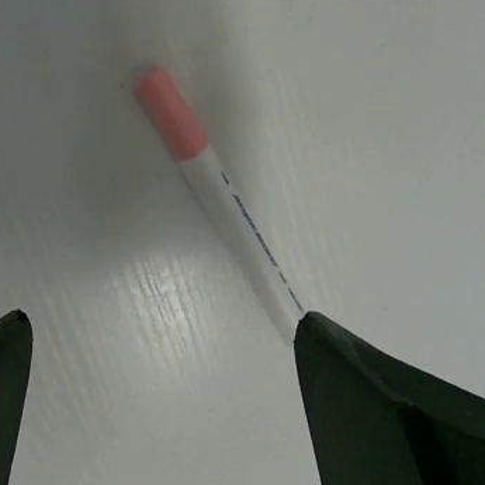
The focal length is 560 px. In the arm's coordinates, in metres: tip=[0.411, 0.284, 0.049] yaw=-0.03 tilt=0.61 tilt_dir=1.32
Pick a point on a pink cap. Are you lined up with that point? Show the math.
Pink cap: pixel (173, 113)
Spot straight below the gripper: (139, 259)
Offset right in the image ≈ 0.012 m
Offset up in the image ≈ 0.053 m
Image right, in the arm's axes = (cos(yaw), sin(yaw)) = (cos(-0.03), sin(-0.03)) = (1.000, -0.030)
Image up, in the arm's axes = (-sin(yaw), cos(yaw)) = (0.030, 1.000)
Move = offset right × image right + offset up × image up = 0.012 × (1.000, -0.030) + 0.053 × (0.030, 1.000) = (0.014, 0.053) m
New position = tip + move = (0.411, 0.284) + (0.014, 0.053) = (0.425, 0.337) m
Distance to move = √(0.014² + 0.053²) = 0.055 m
Lined up (within 0.02 m)? 0.055 ≥ 0.02, so no
